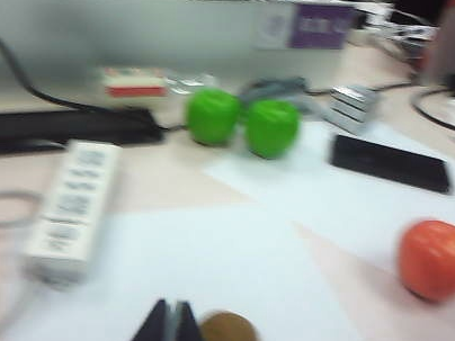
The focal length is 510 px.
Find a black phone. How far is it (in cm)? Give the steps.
Position in the image: (356, 154)
Endpoints: (332, 149), (449, 178)
Apparent size = sqrt((449 - 332)^2 + (178 - 149)^2) = 121 px
True size: about 16.3 cm
Depth = focal length * true size / apparent size = 510 * 16.3 / 121 = 68.7 cm
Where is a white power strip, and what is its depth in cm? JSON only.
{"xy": [61, 243], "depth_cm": 46.1}
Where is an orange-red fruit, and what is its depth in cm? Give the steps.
Position in the image: (436, 252)
Endpoints: (436, 221), (436, 301)
Apparent size = 301 - 221 = 80 px
True size: about 7.4 cm
Depth = focal length * true size / apparent size = 510 * 7.4 / 80 = 47.2 cm
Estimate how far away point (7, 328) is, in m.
0.416
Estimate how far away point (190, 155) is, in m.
0.690
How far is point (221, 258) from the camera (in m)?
0.523
